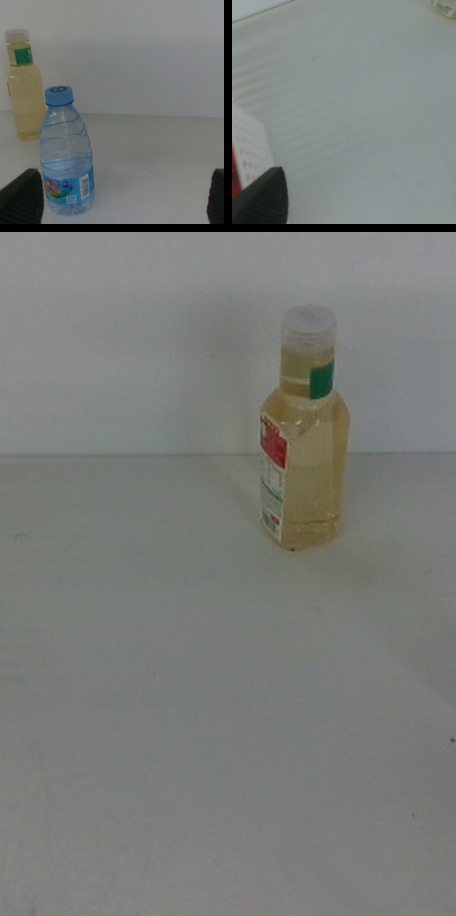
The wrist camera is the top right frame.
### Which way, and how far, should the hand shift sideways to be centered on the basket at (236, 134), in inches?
left 5.9

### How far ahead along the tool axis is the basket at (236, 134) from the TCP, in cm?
18.6

